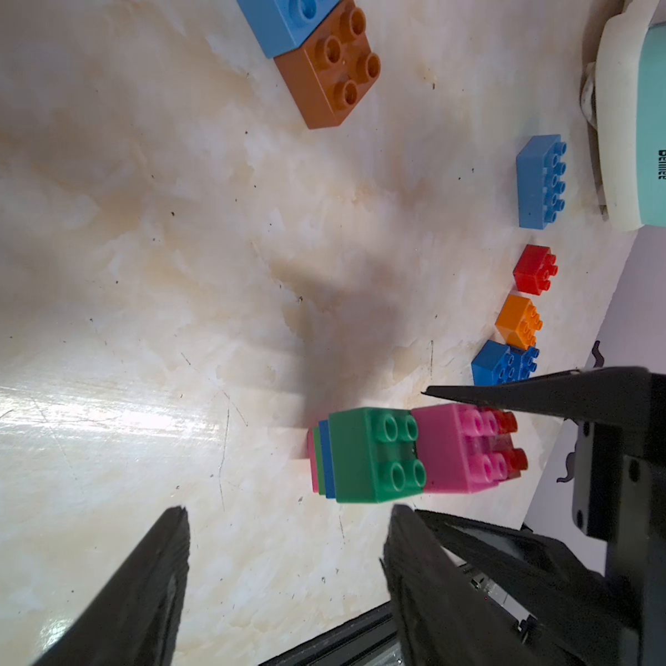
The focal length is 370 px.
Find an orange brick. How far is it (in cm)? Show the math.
Location: (329, 72)
Opposite edges: (308, 37), (360, 99)
Apparent span = sqrt((360 - 308)^2 + (99 - 37)^2) = 81 px
Real span ≈ 2.9 cm
Distance = focal length * real span / apparent span = 370 * 2.9 / 81 = 13.2 cm
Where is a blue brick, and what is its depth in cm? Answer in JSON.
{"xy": [540, 167], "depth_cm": 28.6}
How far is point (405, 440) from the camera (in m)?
0.149
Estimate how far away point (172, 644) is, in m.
0.085
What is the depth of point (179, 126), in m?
0.132
